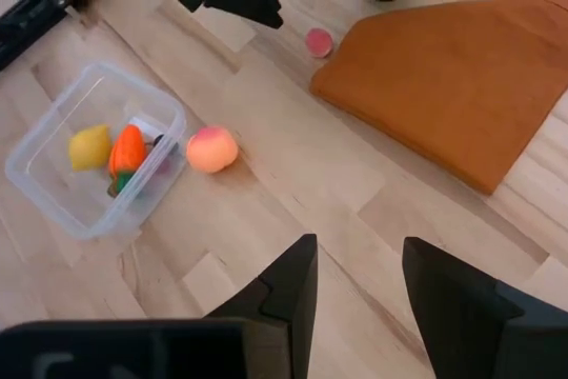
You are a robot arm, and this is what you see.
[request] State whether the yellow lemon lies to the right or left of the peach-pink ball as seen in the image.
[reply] left
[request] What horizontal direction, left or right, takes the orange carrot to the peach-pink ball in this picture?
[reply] right
